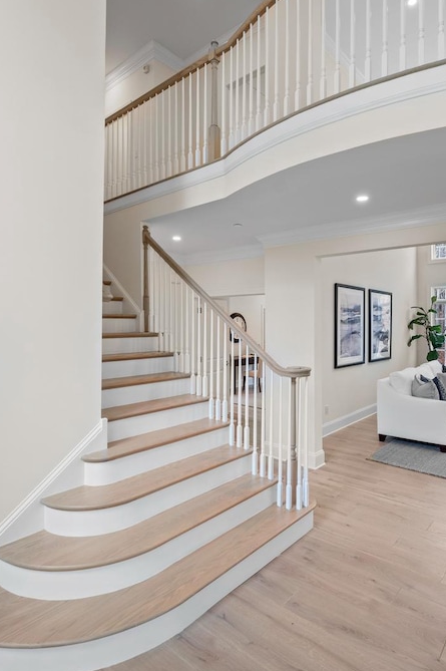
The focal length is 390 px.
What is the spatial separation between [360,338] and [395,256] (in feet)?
7.06

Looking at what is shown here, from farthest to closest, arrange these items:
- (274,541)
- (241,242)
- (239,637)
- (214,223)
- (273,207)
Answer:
(241,242) > (214,223) > (273,207) > (274,541) > (239,637)

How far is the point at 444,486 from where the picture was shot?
367 centimetres

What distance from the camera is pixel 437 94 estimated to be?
2.03 m

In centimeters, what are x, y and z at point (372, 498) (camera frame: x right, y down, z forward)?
(135, 147, 346)

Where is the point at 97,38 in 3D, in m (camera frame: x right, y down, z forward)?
(-0.81, -1.93, 2.58)

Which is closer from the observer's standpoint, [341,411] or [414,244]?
[414,244]

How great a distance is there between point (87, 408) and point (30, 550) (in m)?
0.80

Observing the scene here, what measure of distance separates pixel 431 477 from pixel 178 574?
295 centimetres

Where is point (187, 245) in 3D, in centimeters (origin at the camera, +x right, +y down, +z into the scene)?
(-48, -129, 559)

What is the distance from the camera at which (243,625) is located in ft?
6.70

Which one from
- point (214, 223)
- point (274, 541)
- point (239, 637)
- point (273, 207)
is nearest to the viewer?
point (239, 637)

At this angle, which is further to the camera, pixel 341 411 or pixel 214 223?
pixel 341 411

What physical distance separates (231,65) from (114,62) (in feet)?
11.3

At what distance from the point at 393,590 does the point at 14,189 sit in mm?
3152

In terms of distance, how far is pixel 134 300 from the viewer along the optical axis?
444 centimetres

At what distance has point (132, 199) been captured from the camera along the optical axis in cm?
439

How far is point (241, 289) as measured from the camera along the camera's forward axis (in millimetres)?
5718

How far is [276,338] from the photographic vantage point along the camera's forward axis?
15.5 feet

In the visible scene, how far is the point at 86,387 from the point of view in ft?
8.36

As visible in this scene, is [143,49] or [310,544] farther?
[143,49]

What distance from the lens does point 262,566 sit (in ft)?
8.24

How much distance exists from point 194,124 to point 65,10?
6.92 ft
